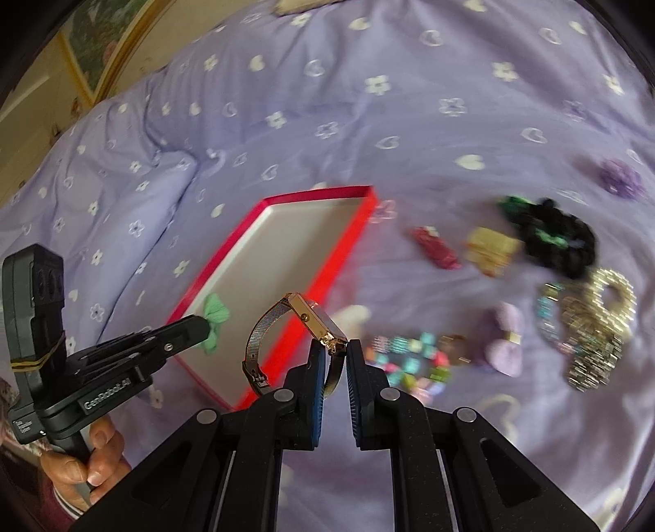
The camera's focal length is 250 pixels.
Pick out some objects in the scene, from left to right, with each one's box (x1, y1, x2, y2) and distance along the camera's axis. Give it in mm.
- red and white box: [169, 186, 377, 410], 324 mm
- colorful bead bracelet: [365, 332, 470, 406], 163 mm
- red hair clip: [410, 226, 461, 270], 219 mm
- yellow hair clip: [466, 227, 522, 277], 174 mm
- purple scrunchie: [476, 302, 524, 377], 132 mm

